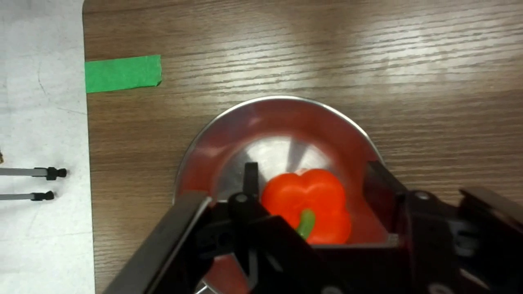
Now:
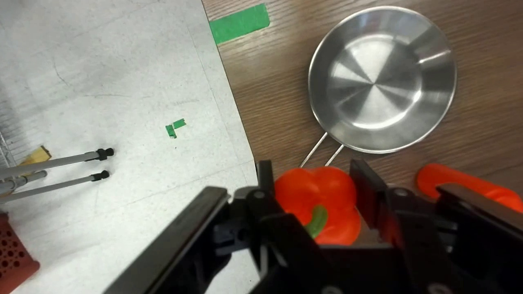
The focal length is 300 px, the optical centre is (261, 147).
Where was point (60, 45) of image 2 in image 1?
[51, 54]
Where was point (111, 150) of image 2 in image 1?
[64, 171]
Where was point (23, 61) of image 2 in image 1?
[10, 60]
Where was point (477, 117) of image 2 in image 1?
hidden
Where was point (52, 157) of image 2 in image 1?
[4, 162]
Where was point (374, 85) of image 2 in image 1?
hidden
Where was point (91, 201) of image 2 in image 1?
[26, 221]
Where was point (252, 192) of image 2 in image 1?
on the gripper
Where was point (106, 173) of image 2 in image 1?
[51, 194]
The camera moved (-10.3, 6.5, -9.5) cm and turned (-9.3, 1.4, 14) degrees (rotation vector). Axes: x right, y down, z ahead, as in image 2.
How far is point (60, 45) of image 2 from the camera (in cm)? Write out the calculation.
Same point in image 1: (51, 54)
Lens distortion: small
With the camera's turn undone = (51, 54) rotated by (9.3, -1.4, -14) degrees = (5, 56)
Disparity in x = 5 − 60 = -55 px
Pixels from centre = 5 − 261 = -256 px
Depth = (focal length × move right − pixels from centre × move ahead) ÷ disparity = (300 × (-10.3) − (-256) × (-9.5)) ÷ (-55) = (-3090 − 2432) ÷ (-55) = -5522 ÷ (-55) = 100.4 cm
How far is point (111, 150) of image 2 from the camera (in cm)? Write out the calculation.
Same point in image 1: (64, 171)
Lens distortion: small
With the camera's turn undone = (64, 171) rotated by (9.3, -1.4, -14) degrees = (62, 171)
Disparity in x = 62 − 111 = -49 px
Pixels from centre = 62 − 261 = -199 px
Depth = (focal length × move right − pixels from centre × move ahead) ÷ disparity = (300 × (-10.3) − (-199) × (-9.5)) ÷ (-49) = (-3090 − 1890.5) ÷ (-49) = -4980.5 ÷ (-49) = 101.6 cm
